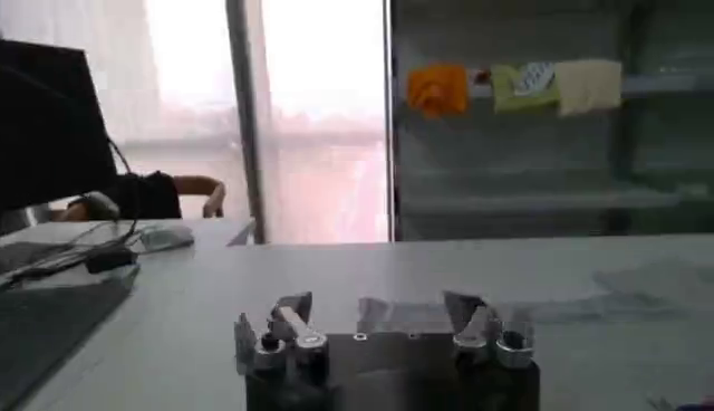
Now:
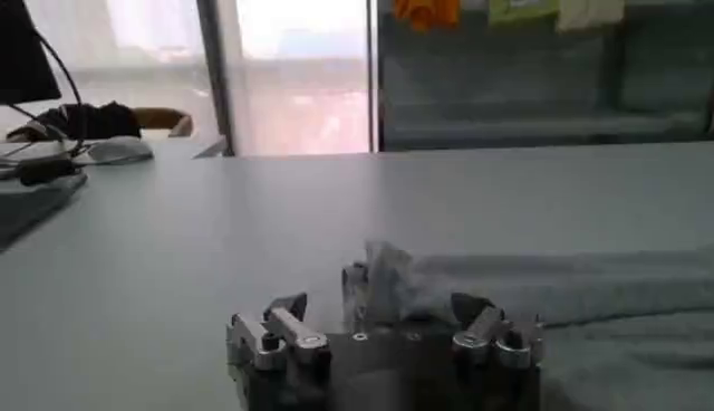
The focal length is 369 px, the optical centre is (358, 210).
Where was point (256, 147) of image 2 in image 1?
[282, 211]
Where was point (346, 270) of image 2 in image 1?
hidden
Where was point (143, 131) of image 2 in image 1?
[181, 198]
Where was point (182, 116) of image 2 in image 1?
[217, 185]
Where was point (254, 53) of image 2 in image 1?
[284, 127]
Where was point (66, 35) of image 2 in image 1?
[123, 114]
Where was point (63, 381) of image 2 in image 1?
out of view
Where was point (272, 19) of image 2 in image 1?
[301, 98]
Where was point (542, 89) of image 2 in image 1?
[554, 160]
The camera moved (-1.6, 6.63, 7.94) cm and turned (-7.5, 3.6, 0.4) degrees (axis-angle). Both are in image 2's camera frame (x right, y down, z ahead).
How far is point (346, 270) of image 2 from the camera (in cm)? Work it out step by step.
Same point in image 1: hidden, so can't triangulate
Depth ≈ 29.0 cm
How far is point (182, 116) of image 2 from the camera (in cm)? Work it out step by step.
Same point in image 1: (217, 185)
Lens distortion: small
Without the rotation = (217, 185) rotated by (7.5, -3.6, -0.4) degrees = (187, 136)
Shift in y = 136 - 116 = 20 px
Pixels from centre = 136 - 210 = -74 px
Depth = (focal length * move down - pixels from centre * move ahead) / shift = (369 * 6.63 - (-74) * 7.94) / 20 = (2446.47 - (-587.56)) / 20 = 3034.03 / 20 = 151.7 cm
